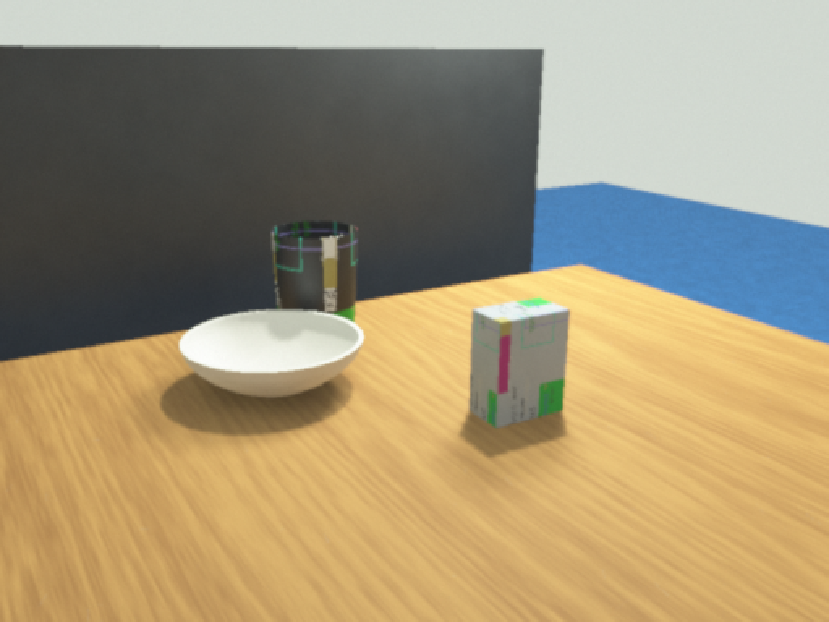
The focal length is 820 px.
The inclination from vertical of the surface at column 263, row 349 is 56 deg.
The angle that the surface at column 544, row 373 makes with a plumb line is 0 deg.
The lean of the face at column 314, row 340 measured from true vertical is 49 deg.
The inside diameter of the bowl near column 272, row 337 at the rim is 17 cm.
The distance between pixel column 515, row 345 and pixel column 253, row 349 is 30 cm.
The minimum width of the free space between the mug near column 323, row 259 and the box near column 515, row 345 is 22 cm.
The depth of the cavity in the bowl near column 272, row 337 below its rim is 5 cm.
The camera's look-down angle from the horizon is 18 deg.
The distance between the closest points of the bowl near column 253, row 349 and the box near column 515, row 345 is 11 cm.
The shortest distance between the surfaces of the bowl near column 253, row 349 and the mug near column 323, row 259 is 2 cm.
